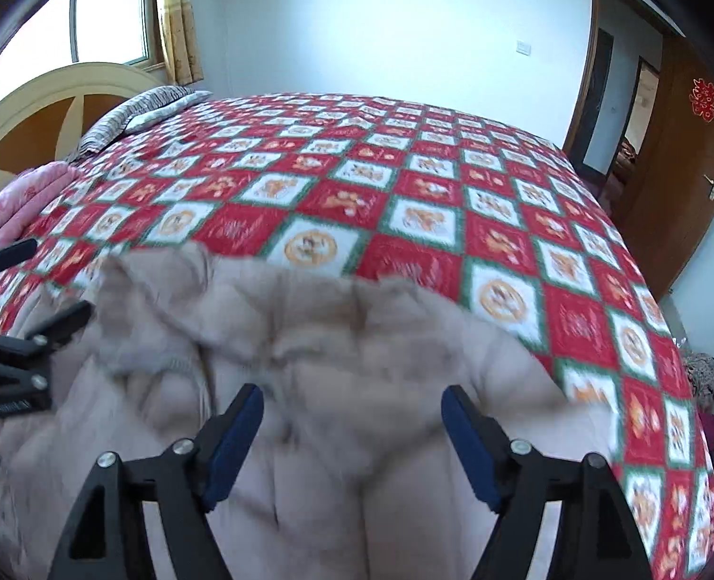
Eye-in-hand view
### How far back from the lens is the surface at column 399, row 90?
Measured from the camera, the surface at column 399, row 90 is 1.576 meters away.

### How far back from the lens is the surface at column 538, row 344?
Measured from the camera, the surface at column 538, row 344 is 0.218 meters away.

### How far back from the lens is the surface at column 361, row 460?
Measured from the camera, the surface at column 361, row 460 is 0.127 meters away.

